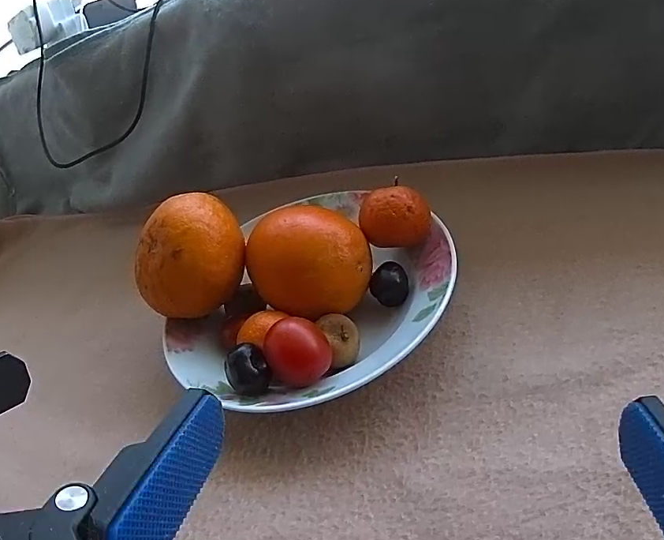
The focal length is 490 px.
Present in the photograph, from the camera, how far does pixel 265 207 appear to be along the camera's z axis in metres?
0.398

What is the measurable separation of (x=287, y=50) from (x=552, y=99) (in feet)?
0.639

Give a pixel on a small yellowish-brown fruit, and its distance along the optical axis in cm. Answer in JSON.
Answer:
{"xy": [338, 339], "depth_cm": 24.0}

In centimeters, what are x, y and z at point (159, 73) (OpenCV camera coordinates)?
(-15.3, -16.4, 37.3)

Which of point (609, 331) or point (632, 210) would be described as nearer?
point (609, 331)

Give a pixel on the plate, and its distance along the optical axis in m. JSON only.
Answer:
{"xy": [431, 283], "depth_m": 0.251}

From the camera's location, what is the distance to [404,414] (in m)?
0.222

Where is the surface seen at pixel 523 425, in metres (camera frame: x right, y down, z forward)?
(0.082, 0.070, 0.194)

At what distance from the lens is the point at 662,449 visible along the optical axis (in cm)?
7.4

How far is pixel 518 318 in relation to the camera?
0.244 metres

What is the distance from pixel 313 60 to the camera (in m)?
0.328

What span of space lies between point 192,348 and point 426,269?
0.141m

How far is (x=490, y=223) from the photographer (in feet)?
1.003

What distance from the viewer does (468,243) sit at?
0.299 meters

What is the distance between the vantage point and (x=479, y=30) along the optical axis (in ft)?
0.943

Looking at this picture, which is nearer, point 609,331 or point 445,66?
point 609,331

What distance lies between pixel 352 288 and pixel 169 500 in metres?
0.177

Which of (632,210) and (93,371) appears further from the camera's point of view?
(93,371)

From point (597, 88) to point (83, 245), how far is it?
0.500 m
